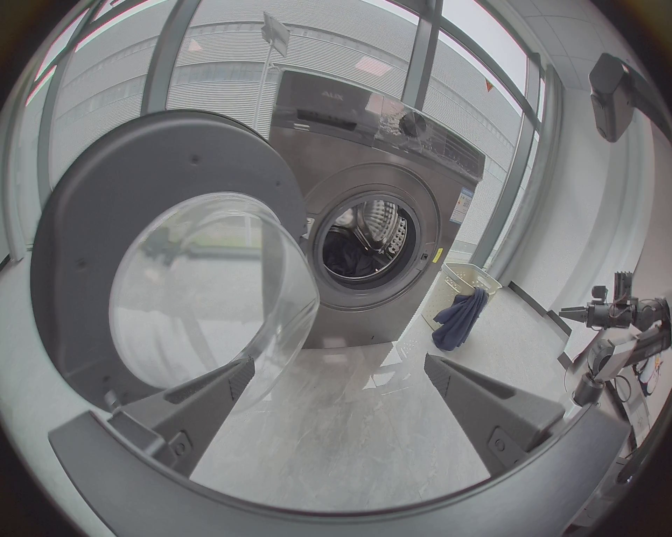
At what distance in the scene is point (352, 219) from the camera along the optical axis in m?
0.71

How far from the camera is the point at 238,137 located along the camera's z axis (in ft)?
0.50

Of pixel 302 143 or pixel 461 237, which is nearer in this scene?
pixel 302 143

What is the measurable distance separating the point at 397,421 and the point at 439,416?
7.37 inches

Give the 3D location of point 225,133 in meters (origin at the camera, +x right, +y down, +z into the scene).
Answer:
(-0.108, -0.133, 0.135)

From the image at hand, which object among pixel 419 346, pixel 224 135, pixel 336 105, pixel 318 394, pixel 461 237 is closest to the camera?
pixel 224 135

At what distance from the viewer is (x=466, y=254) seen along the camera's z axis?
6.084 ft

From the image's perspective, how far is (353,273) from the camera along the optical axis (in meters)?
0.65

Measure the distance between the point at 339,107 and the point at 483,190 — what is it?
6.269 feet

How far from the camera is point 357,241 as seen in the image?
74.4 centimetres

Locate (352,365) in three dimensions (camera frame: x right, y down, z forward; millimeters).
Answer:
(71, 396, 684)

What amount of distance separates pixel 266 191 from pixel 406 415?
0.79 m

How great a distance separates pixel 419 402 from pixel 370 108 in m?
0.93

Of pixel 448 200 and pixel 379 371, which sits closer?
pixel 448 200

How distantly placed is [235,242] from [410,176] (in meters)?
0.42

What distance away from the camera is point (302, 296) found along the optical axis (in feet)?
1.02

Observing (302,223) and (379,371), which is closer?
(302,223)

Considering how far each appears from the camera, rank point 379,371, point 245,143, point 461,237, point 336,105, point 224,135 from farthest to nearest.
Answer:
point 461,237 → point 379,371 → point 336,105 → point 245,143 → point 224,135

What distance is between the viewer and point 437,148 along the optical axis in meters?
0.36

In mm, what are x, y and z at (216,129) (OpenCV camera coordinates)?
(-112, -131, 125)

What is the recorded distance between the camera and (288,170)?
0.25m

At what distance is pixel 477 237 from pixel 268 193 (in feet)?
7.54

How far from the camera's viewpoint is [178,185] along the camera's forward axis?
0.12 meters
